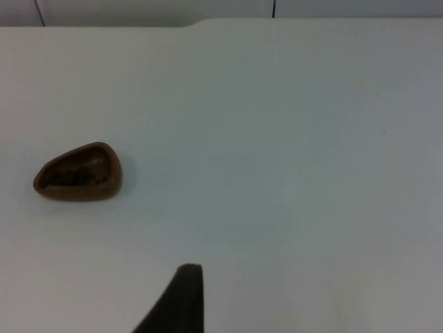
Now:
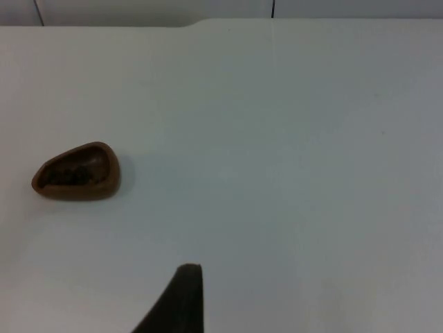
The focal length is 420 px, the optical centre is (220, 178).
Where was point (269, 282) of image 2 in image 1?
[271, 282]
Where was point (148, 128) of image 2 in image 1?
[149, 128]
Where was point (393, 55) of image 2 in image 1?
[394, 55]
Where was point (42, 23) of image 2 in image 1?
[43, 24]
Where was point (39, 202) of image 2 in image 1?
[41, 202]
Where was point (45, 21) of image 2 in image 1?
[46, 22]
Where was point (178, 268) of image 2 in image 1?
[178, 268]
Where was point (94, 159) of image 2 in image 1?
[95, 160]
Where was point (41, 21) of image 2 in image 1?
[42, 22]
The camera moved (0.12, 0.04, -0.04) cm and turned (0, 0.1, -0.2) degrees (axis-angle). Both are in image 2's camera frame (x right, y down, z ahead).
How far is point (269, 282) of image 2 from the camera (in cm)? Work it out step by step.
Match in image 1: (271, 282)
Lens distortion: small
With the camera's turn undone = (271, 282) rotated by (0, -0.1, 0.2) degrees = (270, 282)
Shift in x = 270 - 269 = 1 px, too small to triangulate
Depth ≈ 41.4 cm
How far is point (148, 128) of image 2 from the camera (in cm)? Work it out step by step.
Match in image 1: (149, 128)
Lens distortion: small
With the camera's turn undone = (149, 128) rotated by (0, -0.1, 0.2) degrees = (148, 128)
Shift in x = 148 - 148 = 0 px, too small to triangulate
Depth ≈ 55.5 cm
